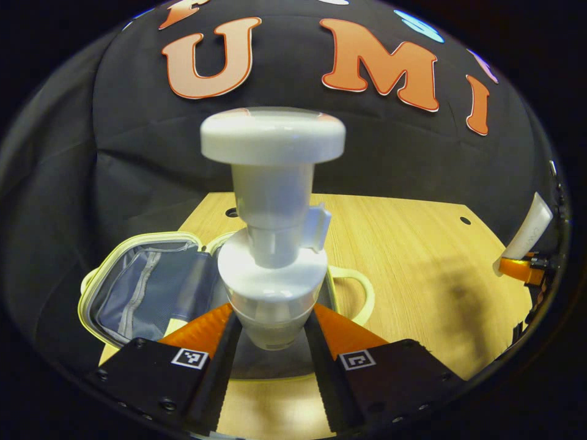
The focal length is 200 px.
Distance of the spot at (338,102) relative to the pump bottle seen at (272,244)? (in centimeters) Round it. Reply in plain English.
Straight line: 54 centimeters.
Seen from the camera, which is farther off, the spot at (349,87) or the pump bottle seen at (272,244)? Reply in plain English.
the spot at (349,87)
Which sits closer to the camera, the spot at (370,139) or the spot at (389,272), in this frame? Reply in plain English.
The spot at (389,272) is in front.
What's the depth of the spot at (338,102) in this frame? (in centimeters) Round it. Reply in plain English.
I'd estimate 43 centimeters.
